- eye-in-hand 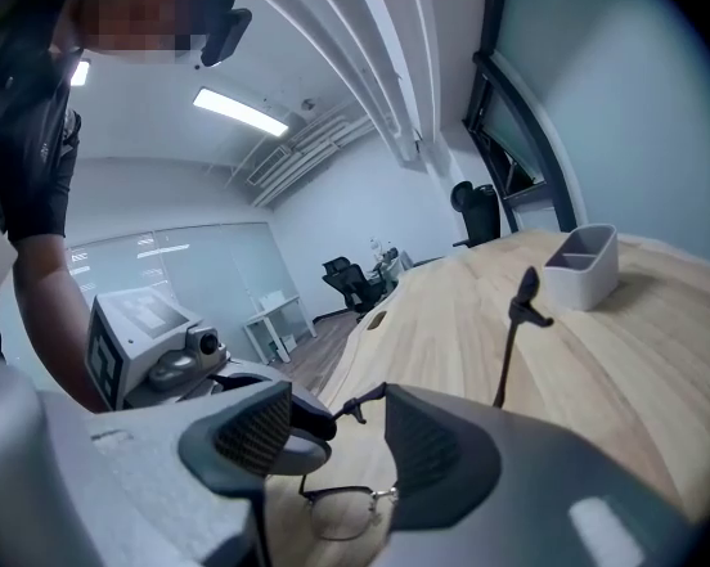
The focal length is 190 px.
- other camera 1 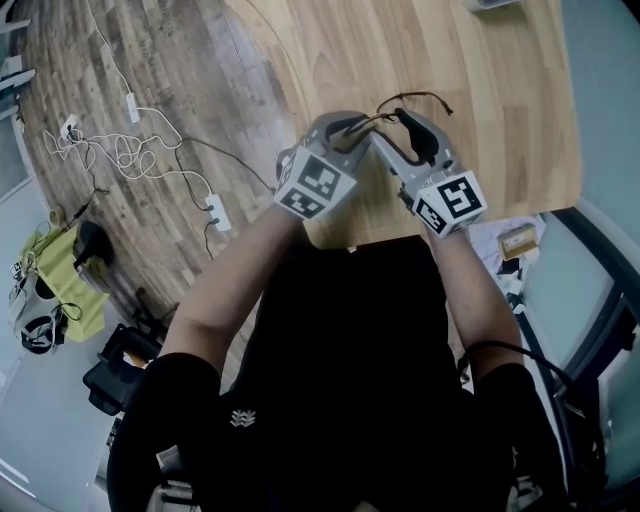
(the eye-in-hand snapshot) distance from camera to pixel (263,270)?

3.41 m

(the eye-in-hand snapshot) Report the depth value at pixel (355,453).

0.16 m

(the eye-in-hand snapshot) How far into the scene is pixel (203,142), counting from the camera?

2.00 m

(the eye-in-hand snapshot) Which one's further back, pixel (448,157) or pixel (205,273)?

Pixel (205,273)

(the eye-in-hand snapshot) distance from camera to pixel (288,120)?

2.44 m

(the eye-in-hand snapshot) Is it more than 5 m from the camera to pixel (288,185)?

No

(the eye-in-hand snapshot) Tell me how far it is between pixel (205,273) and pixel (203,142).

2.01 m

